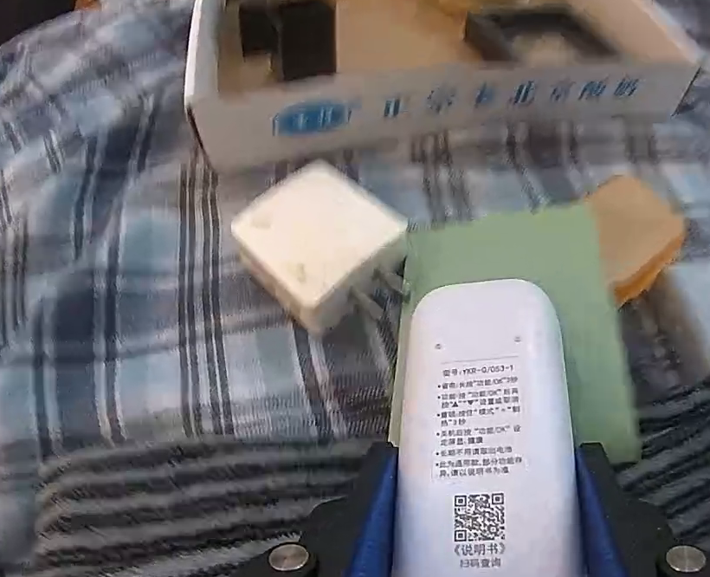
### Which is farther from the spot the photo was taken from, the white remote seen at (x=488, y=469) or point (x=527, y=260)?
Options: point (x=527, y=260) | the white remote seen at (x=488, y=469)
point (x=527, y=260)

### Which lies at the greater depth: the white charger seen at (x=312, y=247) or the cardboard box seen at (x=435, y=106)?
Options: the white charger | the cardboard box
the cardboard box

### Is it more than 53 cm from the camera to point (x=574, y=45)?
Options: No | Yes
No

